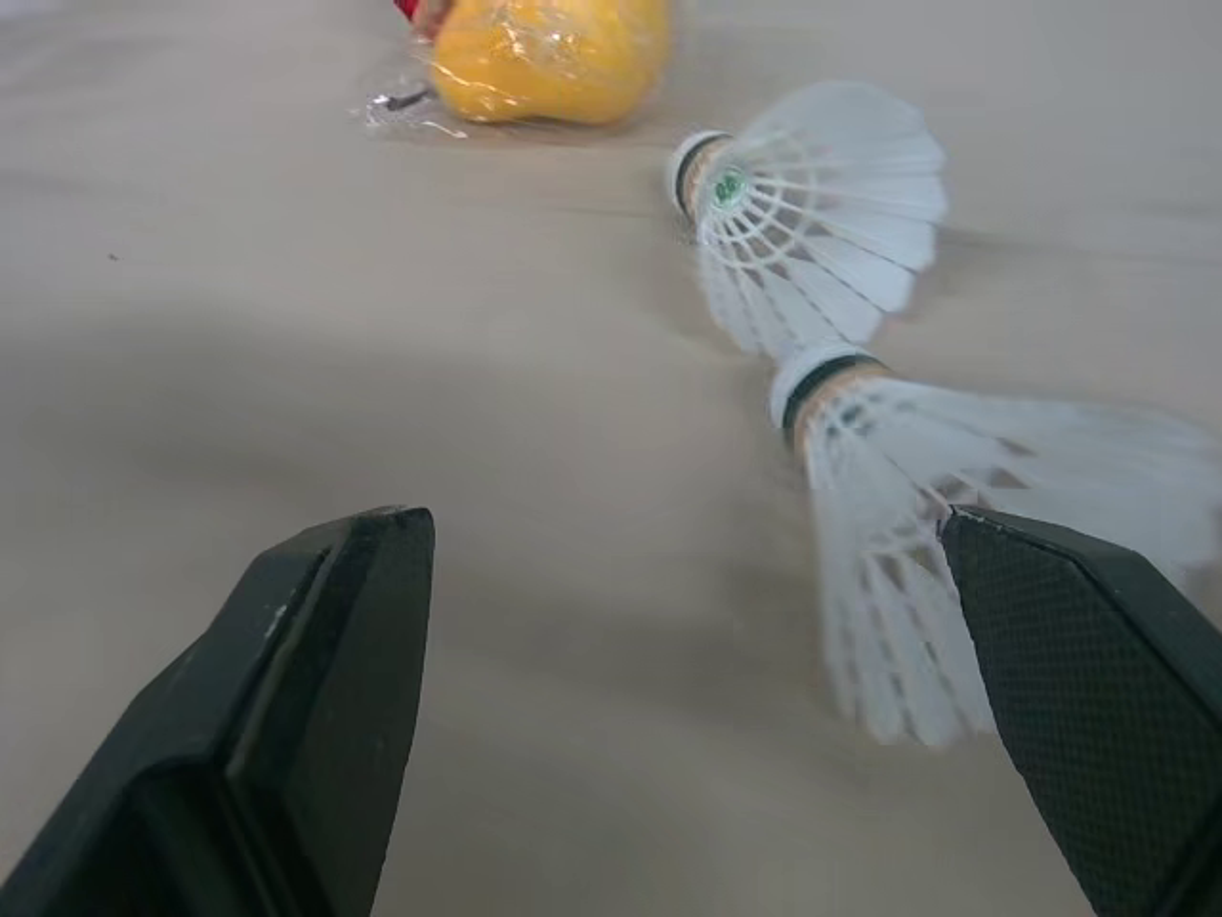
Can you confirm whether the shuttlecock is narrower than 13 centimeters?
yes
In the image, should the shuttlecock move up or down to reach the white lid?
down
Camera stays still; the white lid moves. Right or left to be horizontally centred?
left
